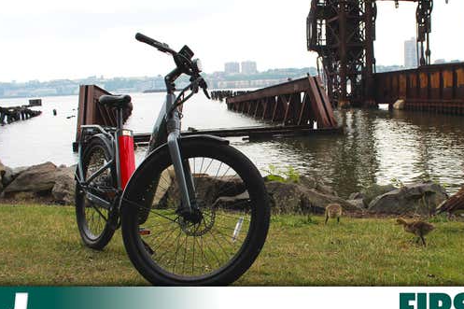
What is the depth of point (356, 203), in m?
10.484
